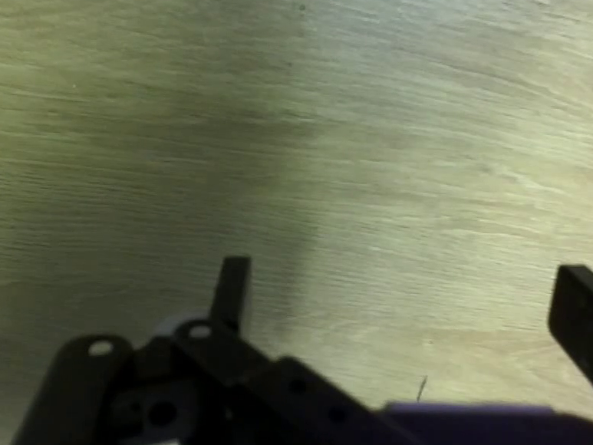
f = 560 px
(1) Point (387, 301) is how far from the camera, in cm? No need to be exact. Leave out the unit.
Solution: 32
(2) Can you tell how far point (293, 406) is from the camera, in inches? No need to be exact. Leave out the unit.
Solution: 3
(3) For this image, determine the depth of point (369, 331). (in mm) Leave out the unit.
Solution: 325
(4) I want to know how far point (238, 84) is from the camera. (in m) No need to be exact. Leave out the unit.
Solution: 0.26
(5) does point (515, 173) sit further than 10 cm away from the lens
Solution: yep
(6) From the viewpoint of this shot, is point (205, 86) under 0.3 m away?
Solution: yep
